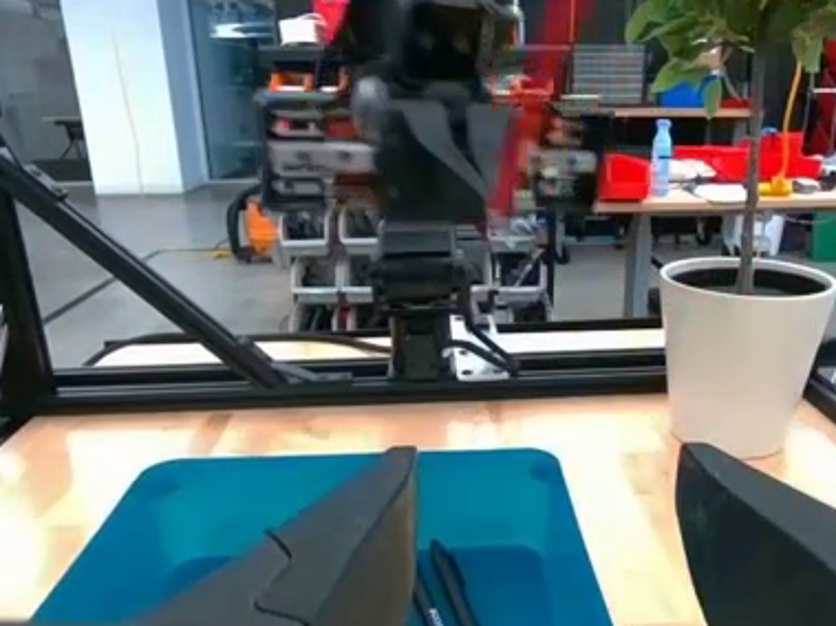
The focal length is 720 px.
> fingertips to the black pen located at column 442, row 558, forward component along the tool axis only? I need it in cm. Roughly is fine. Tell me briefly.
Looks like 27 centimetres.
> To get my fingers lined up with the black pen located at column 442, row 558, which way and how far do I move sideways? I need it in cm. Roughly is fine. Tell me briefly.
Best guess: 3 centimetres to the left.
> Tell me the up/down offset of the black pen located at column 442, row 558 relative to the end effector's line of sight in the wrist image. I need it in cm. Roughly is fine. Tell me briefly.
Roughly 22 centimetres down.
